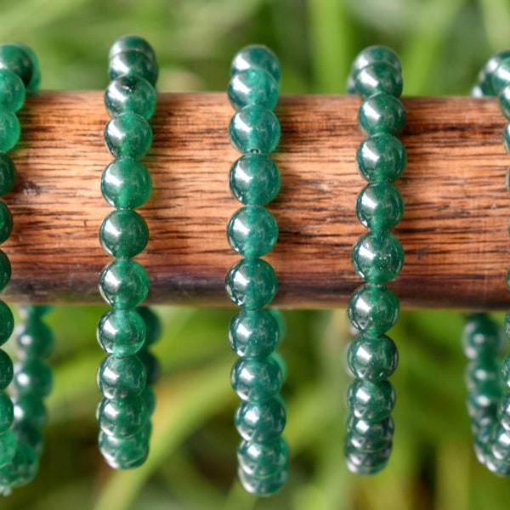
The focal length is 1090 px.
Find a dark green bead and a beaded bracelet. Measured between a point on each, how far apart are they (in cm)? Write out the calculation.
Dark green bead: at (251, 283), depth ≈ 16.6 cm
Beaded bracelet: at (256, 273), depth ≈ 16.7 cm
Offset across the image ≈ 0.2 cm
Depth offset = 16.7 − 16.6 = 0.1 cm
Total distance = √(offset across the image² + depth offset²) = √(0.2² + 0.1²) = 0.2 cm
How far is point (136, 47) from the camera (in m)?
0.18
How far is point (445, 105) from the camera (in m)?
0.18
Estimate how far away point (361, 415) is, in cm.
17.1
